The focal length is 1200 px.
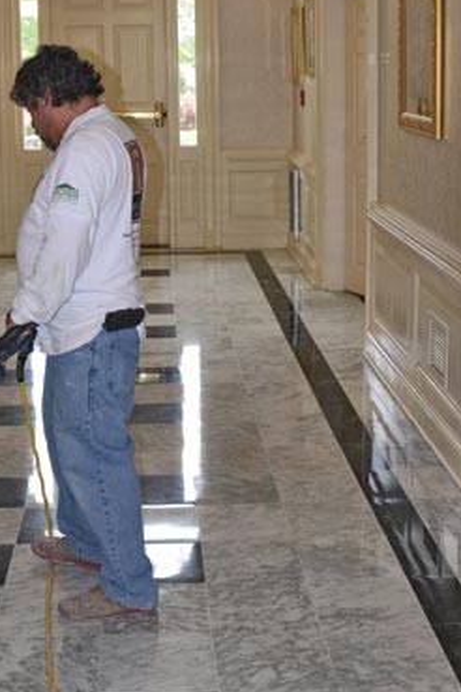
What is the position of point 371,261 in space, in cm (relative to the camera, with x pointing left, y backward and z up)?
(-77, -664, 46)

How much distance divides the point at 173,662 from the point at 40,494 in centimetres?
144

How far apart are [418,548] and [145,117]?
660 centimetres

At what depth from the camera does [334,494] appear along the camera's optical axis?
4657 mm

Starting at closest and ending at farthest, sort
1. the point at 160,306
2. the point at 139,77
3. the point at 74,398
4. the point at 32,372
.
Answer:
the point at 74,398 → the point at 32,372 → the point at 160,306 → the point at 139,77

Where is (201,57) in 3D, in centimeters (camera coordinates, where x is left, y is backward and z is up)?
(24, -1004, 245)

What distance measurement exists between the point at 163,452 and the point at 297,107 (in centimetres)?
551

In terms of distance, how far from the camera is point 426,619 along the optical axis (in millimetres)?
3635

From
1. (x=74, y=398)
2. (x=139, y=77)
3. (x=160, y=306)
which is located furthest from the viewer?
(x=139, y=77)

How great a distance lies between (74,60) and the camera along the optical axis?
135 inches

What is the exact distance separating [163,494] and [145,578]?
1.04 m

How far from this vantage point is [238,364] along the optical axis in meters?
6.51

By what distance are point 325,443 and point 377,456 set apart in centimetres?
27

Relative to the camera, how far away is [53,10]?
32.4 ft

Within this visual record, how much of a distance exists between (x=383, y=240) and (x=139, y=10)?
4.61 m

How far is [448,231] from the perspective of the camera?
4990 millimetres

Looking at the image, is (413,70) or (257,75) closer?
(413,70)

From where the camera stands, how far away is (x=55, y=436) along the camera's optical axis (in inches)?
140

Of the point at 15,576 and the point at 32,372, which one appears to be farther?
the point at 32,372

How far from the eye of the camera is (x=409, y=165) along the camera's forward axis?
5.70 m

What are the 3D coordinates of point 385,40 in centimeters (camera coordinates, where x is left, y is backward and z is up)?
(-81, -622, 159)

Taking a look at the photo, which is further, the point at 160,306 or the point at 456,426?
the point at 160,306

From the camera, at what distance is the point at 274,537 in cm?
426
